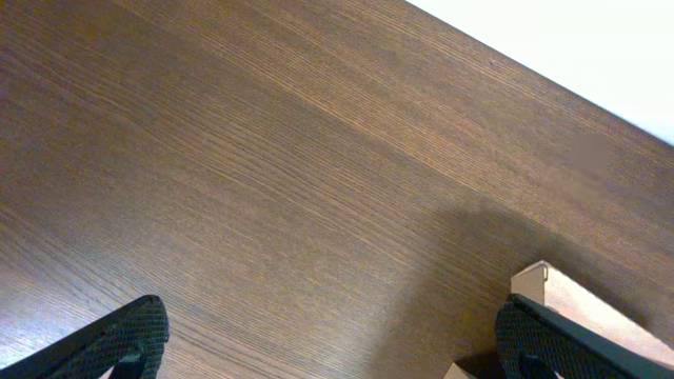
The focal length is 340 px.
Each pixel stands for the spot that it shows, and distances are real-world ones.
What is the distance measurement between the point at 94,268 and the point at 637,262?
577 mm

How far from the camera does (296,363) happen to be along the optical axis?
1.131ft

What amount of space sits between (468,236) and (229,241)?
250mm

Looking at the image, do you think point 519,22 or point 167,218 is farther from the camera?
point 519,22

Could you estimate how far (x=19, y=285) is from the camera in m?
0.327

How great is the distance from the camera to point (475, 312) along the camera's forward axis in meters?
0.362

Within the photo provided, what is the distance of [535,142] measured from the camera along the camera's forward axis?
37.5cm

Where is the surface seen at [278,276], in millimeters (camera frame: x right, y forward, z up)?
(-61, 347, -87)

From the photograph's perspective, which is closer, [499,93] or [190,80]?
[190,80]

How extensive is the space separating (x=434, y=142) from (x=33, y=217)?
410 millimetres

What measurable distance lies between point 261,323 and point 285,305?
30 mm

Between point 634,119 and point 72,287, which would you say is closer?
point 72,287

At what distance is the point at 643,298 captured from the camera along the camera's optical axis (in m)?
0.378

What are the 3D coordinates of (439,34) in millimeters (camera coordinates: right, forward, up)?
(111, 372, 171)

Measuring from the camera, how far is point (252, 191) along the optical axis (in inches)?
13.73

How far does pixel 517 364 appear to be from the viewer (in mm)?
86

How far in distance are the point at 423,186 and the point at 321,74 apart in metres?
0.160

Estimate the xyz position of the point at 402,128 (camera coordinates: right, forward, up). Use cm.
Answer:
(6.8, 36.4, 6.5)

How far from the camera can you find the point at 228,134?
349 millimetres

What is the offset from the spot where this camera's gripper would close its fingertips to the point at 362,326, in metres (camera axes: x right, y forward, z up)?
(0.026, 0.256, -0.107)

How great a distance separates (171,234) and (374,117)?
0.785 ft

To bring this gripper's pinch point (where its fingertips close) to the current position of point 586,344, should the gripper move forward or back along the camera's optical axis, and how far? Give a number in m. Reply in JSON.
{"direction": "back", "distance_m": 0.031}

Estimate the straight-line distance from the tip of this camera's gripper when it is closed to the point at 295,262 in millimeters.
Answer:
260

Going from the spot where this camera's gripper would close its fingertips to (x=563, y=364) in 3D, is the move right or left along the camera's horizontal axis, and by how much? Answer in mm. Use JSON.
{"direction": "right", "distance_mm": 47}

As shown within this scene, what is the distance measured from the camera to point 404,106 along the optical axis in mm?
365
